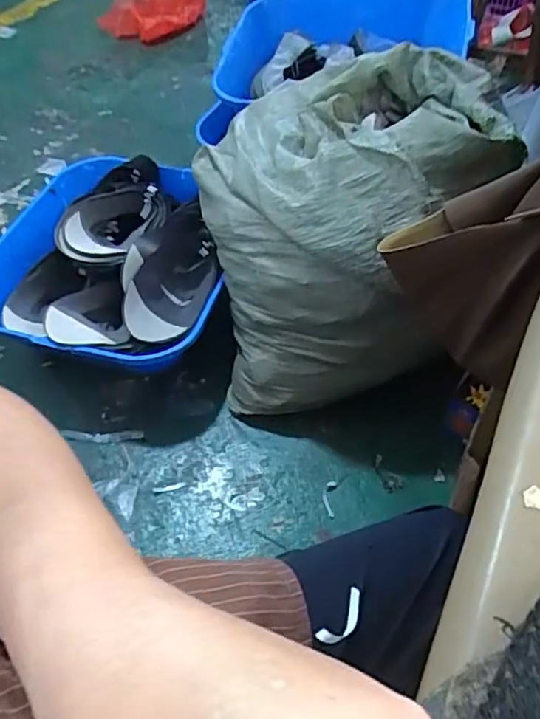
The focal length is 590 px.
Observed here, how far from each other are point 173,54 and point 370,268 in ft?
4.299

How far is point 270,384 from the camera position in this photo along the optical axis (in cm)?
112.9

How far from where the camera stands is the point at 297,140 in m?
1.033

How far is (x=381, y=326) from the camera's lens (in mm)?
989

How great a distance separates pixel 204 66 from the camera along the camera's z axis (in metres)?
1.789

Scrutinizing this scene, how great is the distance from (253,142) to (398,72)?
0.889ft

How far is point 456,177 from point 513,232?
0.971 ft

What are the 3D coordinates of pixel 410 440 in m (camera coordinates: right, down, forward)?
(0.257, 0.148, 1.086)

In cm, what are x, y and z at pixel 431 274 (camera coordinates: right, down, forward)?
(18.8, -10.0, 69.4)

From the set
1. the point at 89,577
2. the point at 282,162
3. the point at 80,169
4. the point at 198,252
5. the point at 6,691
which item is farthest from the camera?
the point at 80,169

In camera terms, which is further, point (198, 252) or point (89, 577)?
point (198, 252)

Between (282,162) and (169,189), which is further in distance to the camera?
(169,189)

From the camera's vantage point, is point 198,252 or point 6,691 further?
point 198,252

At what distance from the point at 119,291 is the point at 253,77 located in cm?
63.7

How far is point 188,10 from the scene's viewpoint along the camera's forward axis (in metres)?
1.863

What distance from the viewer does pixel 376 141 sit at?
0.859 metres

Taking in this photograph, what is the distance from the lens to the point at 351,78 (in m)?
0.987

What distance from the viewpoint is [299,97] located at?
105.8cm

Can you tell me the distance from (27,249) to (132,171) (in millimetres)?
298

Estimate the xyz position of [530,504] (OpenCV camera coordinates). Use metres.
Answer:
(0.142, 0.079, 0.323)

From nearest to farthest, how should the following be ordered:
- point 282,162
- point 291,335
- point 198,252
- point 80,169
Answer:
point 282,162 < point 291,335 < point 198,252 < point 80,169

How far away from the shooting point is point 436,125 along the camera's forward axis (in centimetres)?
84.1

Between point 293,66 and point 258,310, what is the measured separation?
2.193ft
